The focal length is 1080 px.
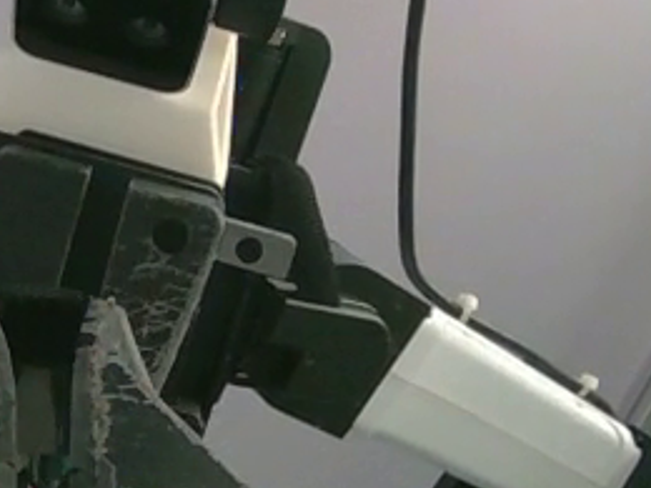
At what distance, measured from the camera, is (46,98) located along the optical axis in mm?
233

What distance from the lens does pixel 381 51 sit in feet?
2.541

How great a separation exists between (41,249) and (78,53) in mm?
45

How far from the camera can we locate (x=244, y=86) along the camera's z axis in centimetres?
31.1

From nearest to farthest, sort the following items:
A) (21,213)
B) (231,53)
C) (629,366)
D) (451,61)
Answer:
1. (21,213)
2. (231,53)
3. (451,61)
4. (629,366)

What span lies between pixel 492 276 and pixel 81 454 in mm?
755

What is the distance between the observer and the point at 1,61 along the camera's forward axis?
0.232 meters

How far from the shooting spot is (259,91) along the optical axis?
31.8cm

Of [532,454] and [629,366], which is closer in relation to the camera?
[532,454]

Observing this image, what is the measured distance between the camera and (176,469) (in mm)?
89

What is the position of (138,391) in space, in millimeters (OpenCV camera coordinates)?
(-19, 15, 108)

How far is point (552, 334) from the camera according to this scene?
2.807 feet

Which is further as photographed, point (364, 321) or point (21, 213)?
point (364, 321)

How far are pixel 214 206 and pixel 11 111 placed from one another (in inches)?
1.98

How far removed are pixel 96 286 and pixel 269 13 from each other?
69 mm

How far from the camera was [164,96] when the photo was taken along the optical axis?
0.785 ft

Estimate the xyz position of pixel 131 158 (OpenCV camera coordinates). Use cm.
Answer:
(-4.4, -1.9, 23.8)

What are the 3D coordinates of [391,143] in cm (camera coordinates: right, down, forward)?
(4.2, -7.1, 79.3)

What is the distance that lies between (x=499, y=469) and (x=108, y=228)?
279 mm

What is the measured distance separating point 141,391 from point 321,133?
67.7 cm

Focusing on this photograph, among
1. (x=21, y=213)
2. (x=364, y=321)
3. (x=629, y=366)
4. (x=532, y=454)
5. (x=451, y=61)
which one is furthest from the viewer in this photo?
(x=629, y=366)

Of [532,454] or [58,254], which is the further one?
[532,454]

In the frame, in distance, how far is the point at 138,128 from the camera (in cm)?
23.9
